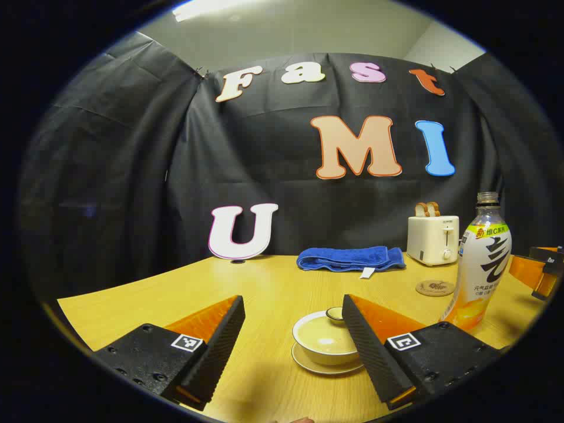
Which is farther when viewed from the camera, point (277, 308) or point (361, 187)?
point (361, 187)

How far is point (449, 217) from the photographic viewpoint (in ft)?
1.205

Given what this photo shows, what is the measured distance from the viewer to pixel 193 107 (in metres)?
0.866

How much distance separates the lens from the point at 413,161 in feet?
1.969

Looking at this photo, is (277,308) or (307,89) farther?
(307,89)

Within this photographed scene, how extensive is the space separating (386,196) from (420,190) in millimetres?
158

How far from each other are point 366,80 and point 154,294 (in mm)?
1187

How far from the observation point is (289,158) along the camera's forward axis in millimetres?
754

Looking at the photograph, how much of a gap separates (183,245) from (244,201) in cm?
36.9

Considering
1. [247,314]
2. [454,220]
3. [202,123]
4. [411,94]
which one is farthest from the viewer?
[202,123]

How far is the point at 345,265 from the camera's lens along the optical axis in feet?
1.592

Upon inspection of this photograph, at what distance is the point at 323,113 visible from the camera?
2.304ft

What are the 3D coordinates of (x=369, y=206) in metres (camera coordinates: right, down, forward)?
(0.334, -0.023, 0.662)

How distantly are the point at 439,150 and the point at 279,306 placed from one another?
87.3 centimetres

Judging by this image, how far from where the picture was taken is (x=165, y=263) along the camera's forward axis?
68.9 cm

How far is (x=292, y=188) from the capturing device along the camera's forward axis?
75.2 centimetres

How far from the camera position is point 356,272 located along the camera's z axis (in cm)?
45.8

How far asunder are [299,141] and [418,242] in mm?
625

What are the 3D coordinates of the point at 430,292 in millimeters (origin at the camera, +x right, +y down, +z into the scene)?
(271, 171, 232)

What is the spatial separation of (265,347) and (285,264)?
0.432 m

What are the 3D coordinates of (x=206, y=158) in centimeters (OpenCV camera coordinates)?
(-38.0, -30.0, 85.3)

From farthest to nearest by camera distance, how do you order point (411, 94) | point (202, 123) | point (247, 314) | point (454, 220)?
point (202, 123) → point (411, 94) → point (454, 220) → point (247, 314)
